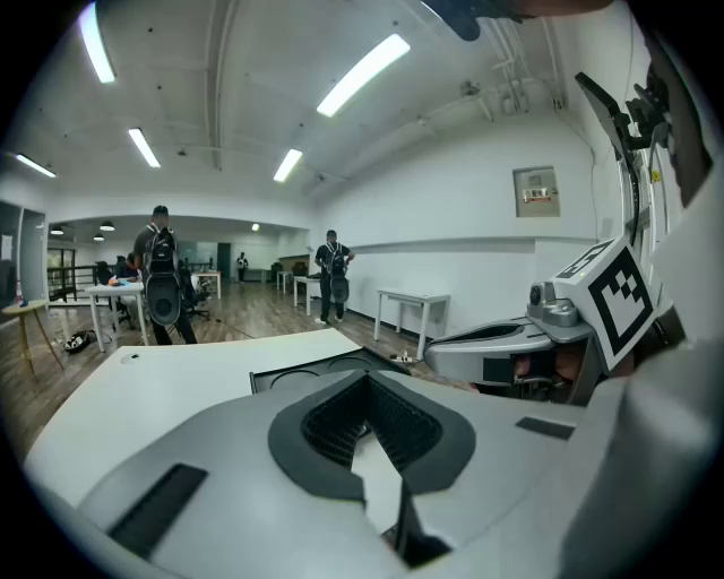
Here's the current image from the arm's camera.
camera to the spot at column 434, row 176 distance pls About 2.05 m from the camera.
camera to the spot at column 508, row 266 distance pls About 1.54 m from the camera.
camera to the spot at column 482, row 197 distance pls About 1.64 m from the camera.
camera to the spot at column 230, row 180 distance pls About 3.01 m from the camera.
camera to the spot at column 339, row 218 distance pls About 3.79 m from the camera.
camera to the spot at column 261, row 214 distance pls About 3.77 m from the camera.
